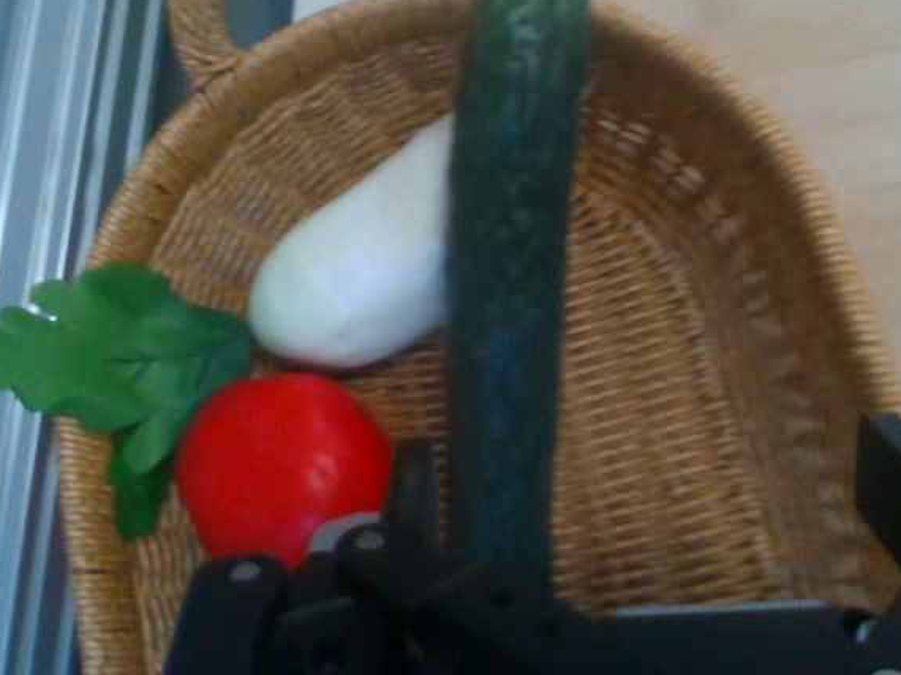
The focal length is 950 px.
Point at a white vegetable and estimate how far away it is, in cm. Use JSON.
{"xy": [362, 266], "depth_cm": 31.5}
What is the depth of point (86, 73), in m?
0.491
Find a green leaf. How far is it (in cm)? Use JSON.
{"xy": [103, 351], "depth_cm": 31.9}
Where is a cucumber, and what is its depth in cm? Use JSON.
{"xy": [512, 280], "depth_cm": 26.6}
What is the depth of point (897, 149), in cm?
33.4
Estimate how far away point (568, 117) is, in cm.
26.4
